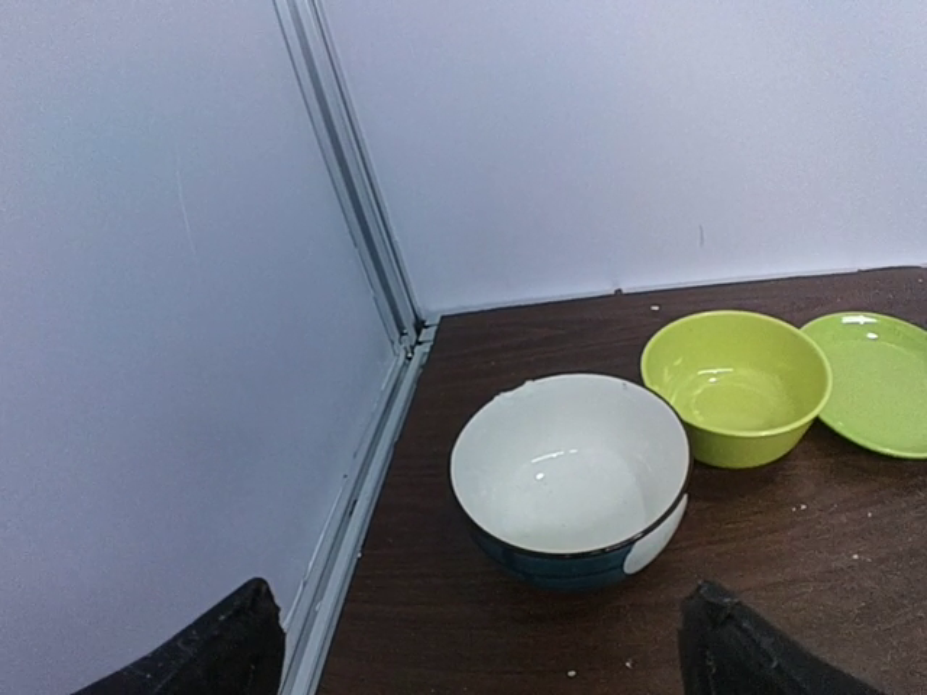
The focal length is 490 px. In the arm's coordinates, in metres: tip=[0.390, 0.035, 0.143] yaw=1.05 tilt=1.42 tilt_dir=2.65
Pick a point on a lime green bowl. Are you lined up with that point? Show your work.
Lime green bowl: at (742, 375)
Where the gripper would land if it went straight down: below the image
Gap right in the image ≈ 0.152 m
Gap up in the image ≈ 0.189 m
Image right, in the arm's axes = (cos(yaw), sin(yaw)) = (cos(1.05), sin(1.05)) = (0.498, 0.867)
Image up, in the arm's axes = (-sin(yaw), cos(yaw)) = (-0.867, 0.498)
Move = gap right * image right + gap up * image up = 0.152 * (0.498, 0.867) + 0.189 * (-0.867, 0.498) = (-0.088, 0.226) m
Target = tip + move = (0.390, 0.035) + (-0.088, 0.226) = (0.302, 0.261) m
Length of the move = sqrt((-0.088)^2 + 0.226^2) = 0.243 m
Lined up (within 0.02 m)? 0.243 >= 0.02, so no
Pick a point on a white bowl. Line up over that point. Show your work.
White bowl: at (571, 466)
Where the gripper would land if it went straight down: below the image
Gap right in the image ≈ 0.028 m
Gap up in the image ≈ 0.138 m
Image right, in the arm's axes = (cos(yaw), sin(yaw)) = (cos(1.05), sin(1.05)) = (0.498, 0.867)
Image up, in the arm's axes = (-sin(yaw), cos(yaw)) = (-0.867, 0.498)
Move = gap right * image right + gap up * image up = 0.028 * (0.498, 0.867) + 0.138 * (-0.867, 0.498) = (-0.106, 0.093) m
Target = tip + move = (0.390, 0.035) + (-0.106, 0.093) = (0.284, 0.128) m
Length of the move = sqrt((-0.106)^2 + 0.093^2) = 0.141 m
Lined up before the move (within 0.02 m)? 0.141 >= 0.02, so no
